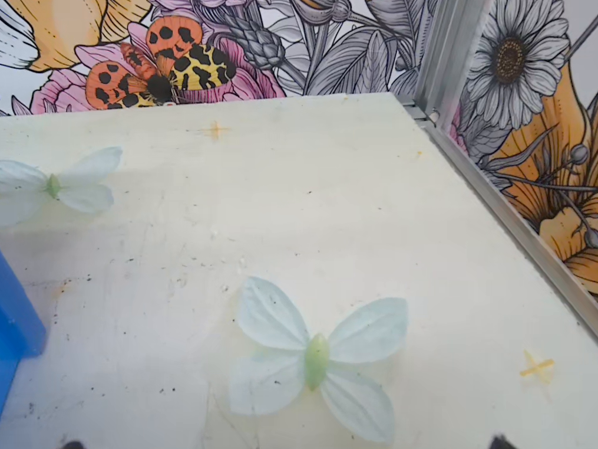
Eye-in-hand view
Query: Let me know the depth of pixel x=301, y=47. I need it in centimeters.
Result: about 43.8 cm
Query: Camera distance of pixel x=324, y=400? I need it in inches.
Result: about 8.0 in
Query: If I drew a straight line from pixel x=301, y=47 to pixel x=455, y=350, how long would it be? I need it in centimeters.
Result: about 33.6 cm
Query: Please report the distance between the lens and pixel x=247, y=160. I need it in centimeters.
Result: about 34.4 cm
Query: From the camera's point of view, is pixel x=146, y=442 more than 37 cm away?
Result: no
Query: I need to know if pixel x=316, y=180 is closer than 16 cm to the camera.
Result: no
